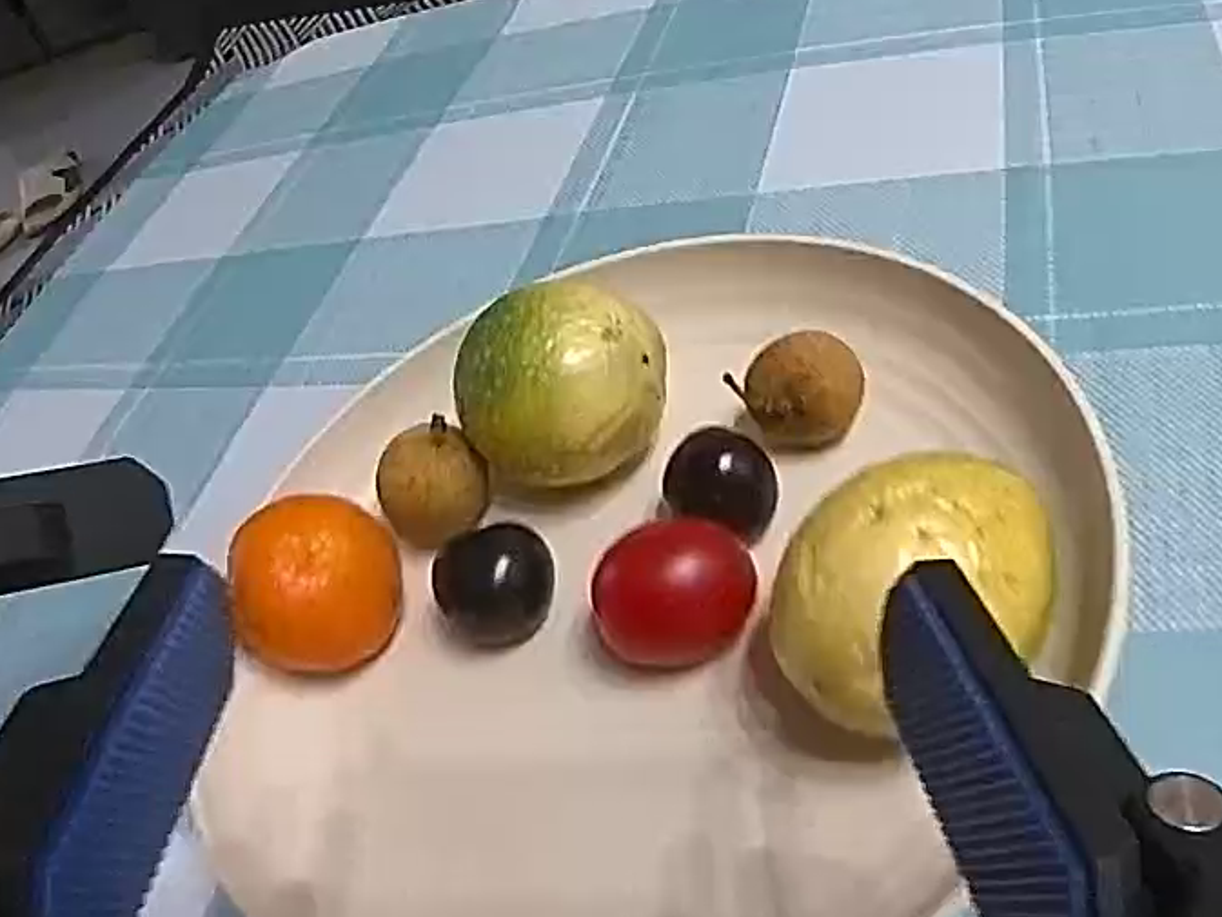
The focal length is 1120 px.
Prompt: Which is wider when you consider the real objects, the green guava or the dark plum? Format: JSON
Response: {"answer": "green guava"}

Prompt: Which is it in the photo: is the green guava up or down from the red tomato near (674, 591)? Format: JSON
Response: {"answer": "up"}

Prompt: Starting at the green guava in the picture, would you move down or up to reach the dark plum? Format: JSON
Response: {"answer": "down"}

